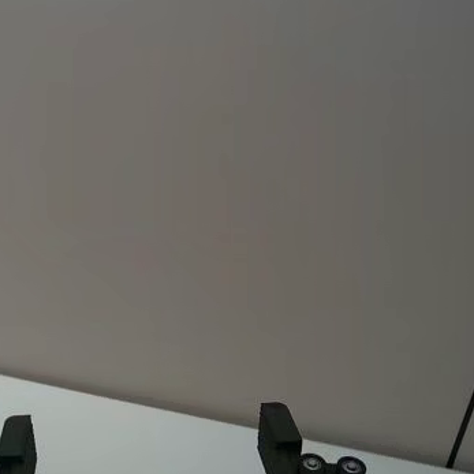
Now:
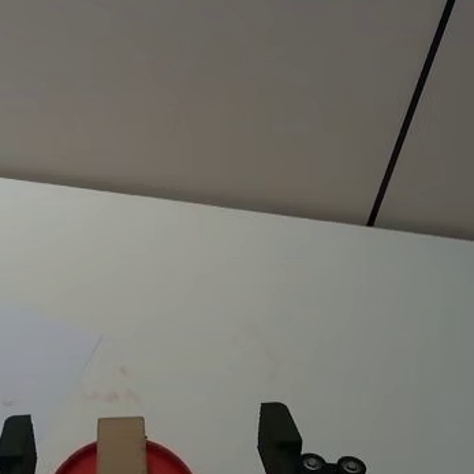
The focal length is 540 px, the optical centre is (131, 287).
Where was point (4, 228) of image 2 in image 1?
[114, 453]
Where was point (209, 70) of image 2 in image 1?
[303, 331]
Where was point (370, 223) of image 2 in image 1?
[449, 465]
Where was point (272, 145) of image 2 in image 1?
[356, 393]
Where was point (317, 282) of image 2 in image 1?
out of view
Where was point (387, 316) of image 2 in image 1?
out of view
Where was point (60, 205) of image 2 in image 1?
[162, 431]
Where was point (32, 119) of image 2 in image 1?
[142, 354]
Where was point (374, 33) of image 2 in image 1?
[447, 316]
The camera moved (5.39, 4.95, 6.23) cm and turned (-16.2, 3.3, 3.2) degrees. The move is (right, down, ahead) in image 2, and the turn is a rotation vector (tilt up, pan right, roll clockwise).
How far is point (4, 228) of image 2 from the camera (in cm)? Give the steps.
In image 1: (114, 453)
Lens distortion: small
With the camera's turn undone = (114, 453) rotated by (16.2, -3.3, -3.2) degrees = (89, 297)
Shift in x = 89 - 4 = 85 px
Pixels from centre = 89 - 131 = -42 px
Depth = (focal length * move right - pixels from centre * move ahead) / shift = (540 * 5.39 - (-42) * 6.23) / 85 = (2910.6 - (-261.66)) / 85 = 3172.26 / 85 = 37.3 cm
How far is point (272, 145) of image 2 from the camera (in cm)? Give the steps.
In image 1: (356, 393)
Lens distortion: small
With the camera's turn undone = (356, 393) rotated by (16.2, -3.3, -3.2) degrees = (319, 227)
Shift in y = 227 - 145 = 82 px
Pixels from centre = 227 - 287 = -60 px
Depth = (focal length * move down - pixels from centre * move ahead) / shift = (540 * 4.95 - (-60) * 6.23) / 82 = (2673 - (-373.8)) / 82 = 3046.8 / 82 = 37.2 cm
